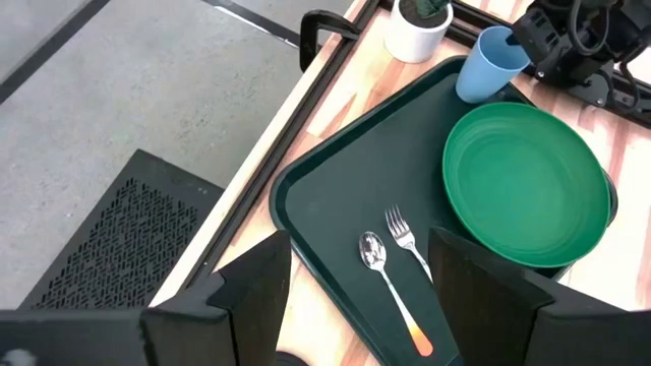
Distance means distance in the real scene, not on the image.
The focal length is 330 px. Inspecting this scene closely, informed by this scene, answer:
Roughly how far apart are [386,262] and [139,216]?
1.811ft

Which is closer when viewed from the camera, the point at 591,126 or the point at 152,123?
the point at 591,126

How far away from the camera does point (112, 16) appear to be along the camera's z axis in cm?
158.4

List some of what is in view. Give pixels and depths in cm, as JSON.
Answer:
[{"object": "tray", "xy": [336, 193], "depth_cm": 47.4}]

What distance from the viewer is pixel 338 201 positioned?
471 mm

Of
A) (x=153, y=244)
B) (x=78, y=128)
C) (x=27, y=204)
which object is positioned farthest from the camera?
(x=78, y=128)

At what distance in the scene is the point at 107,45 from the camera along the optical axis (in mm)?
1530

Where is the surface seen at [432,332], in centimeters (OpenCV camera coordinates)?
(13.4, 18.9, 42.2)

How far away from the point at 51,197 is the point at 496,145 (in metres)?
1.557

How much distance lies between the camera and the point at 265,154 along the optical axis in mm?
471

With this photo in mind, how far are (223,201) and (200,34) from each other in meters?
1.454

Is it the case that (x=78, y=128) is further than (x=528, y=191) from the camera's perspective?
Yes

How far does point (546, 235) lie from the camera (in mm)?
470

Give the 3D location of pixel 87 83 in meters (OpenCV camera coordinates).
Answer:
(-1.076, -0.459, 1.456)

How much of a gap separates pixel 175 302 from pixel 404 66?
57.4cm

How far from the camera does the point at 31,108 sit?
4.575 ft

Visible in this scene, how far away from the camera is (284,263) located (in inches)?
3.66

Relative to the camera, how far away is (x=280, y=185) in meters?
0.454
